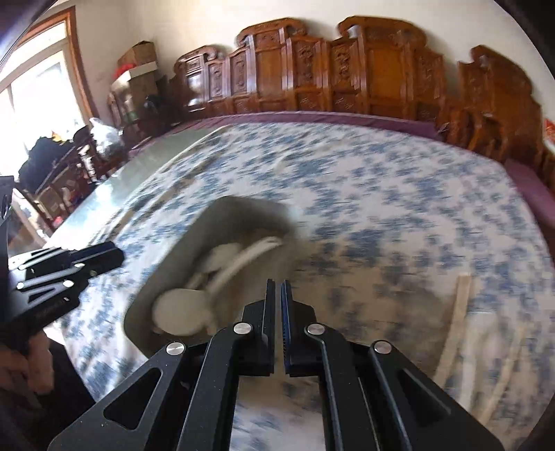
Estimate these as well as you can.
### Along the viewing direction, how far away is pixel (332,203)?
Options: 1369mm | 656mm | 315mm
315mm

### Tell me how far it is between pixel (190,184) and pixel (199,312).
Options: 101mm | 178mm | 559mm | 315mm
315mm

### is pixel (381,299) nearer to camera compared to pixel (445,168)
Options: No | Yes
Yes

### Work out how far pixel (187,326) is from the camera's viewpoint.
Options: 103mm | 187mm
187mm

